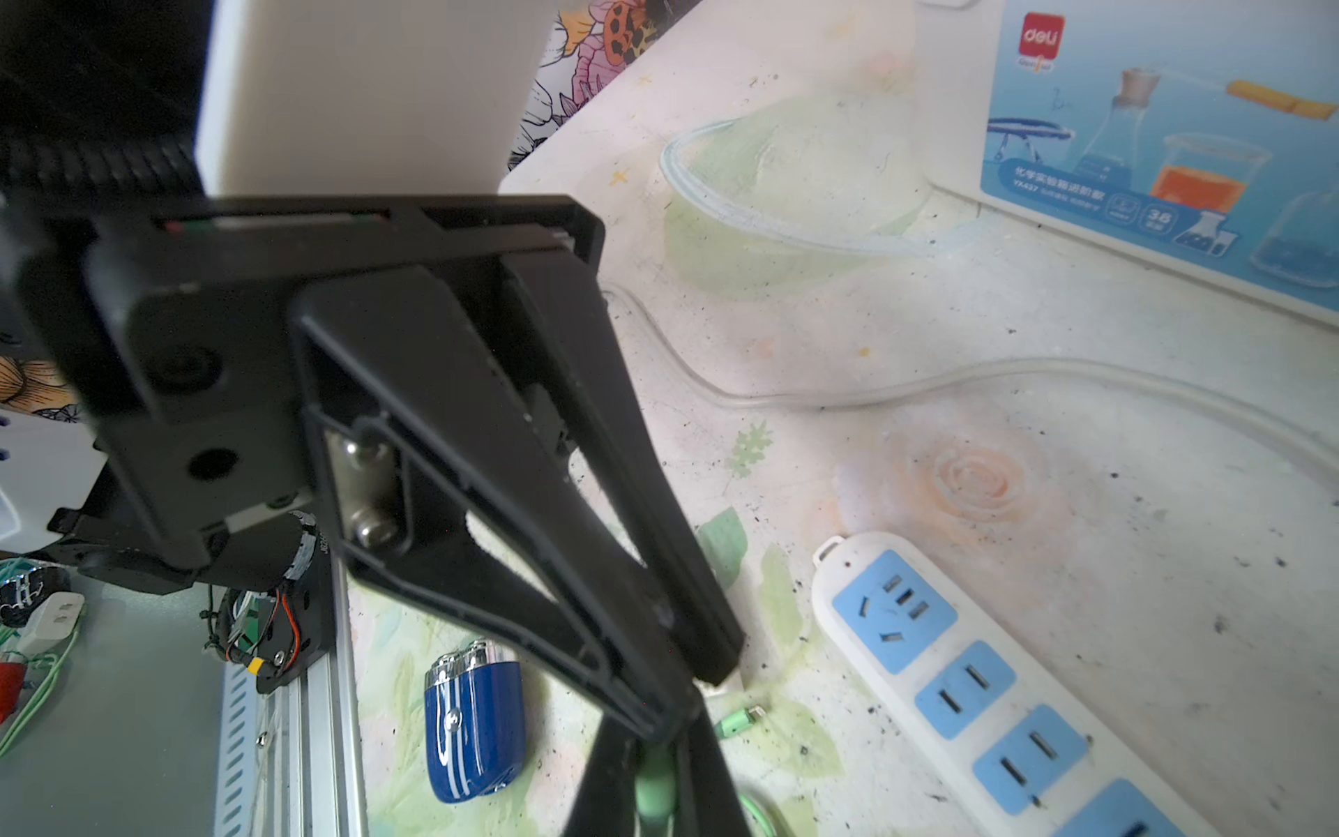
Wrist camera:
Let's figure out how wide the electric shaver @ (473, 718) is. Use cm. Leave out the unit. 5.3
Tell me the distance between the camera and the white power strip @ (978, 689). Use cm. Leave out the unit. 17.1
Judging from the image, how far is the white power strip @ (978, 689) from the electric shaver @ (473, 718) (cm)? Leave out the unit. 23.2
